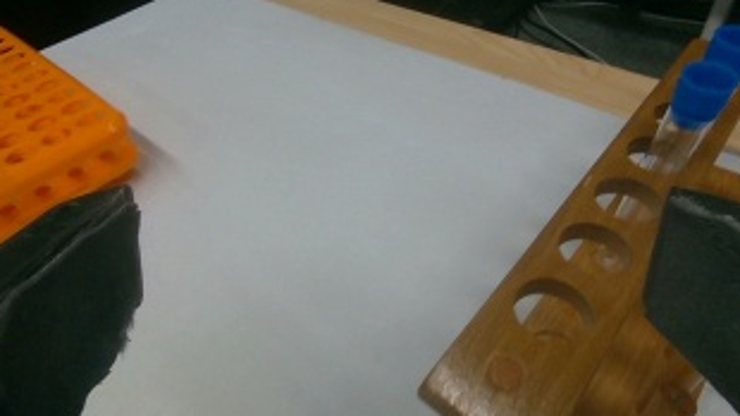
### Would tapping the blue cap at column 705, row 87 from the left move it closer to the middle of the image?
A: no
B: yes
A

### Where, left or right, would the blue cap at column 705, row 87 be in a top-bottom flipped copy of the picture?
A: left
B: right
B

